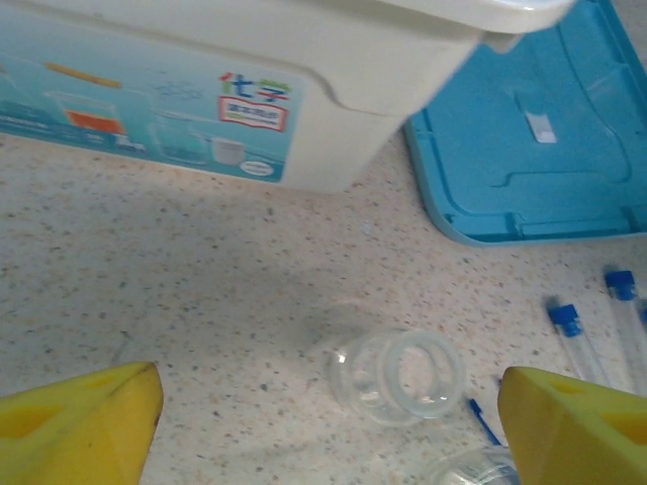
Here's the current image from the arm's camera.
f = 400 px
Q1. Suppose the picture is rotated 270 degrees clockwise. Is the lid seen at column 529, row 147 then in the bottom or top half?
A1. top

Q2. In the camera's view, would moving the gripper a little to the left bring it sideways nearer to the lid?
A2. no

